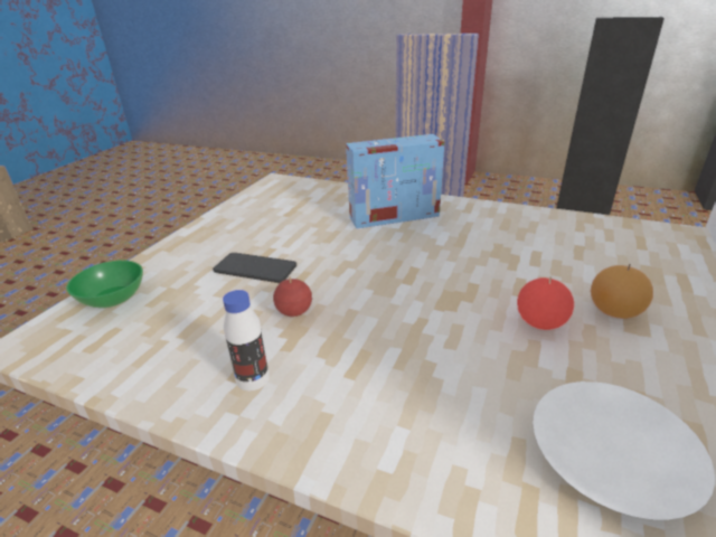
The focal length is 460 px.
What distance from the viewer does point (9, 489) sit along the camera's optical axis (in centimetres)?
131.4

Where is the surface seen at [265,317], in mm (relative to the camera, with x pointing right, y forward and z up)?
(-143, 710, -75)

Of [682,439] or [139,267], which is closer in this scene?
[682,439]

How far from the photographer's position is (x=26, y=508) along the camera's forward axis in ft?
4.145

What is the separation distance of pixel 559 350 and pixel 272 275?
1.538 ft

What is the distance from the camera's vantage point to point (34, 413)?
155.3cm

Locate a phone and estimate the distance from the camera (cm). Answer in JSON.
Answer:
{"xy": [255, 267], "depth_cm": 82.2}

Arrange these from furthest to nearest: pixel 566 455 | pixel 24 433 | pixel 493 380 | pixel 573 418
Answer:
1. pixel 24 433
2. pixel 493 380
3. pixel 573 418
4. pixel 566 455

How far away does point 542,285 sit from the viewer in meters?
0.636

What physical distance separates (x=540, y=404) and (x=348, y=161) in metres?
0.594

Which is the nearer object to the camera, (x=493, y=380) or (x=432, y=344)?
(x=493, y=380)

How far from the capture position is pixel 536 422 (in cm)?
49.9

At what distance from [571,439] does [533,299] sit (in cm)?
19.6

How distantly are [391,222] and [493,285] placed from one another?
0.952ft

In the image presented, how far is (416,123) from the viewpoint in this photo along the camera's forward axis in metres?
1.821

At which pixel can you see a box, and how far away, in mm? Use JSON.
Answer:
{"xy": [394, 180], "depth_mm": 925}

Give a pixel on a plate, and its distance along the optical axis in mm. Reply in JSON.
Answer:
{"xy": [623, 450], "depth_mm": 485}

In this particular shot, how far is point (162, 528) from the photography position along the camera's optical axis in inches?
47.36

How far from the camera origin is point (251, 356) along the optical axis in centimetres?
55.3

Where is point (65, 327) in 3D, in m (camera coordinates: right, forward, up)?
(-0.451, 0.705, -0.090)

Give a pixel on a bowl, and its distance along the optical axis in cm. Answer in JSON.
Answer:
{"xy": [106, 283], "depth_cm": 78.9}
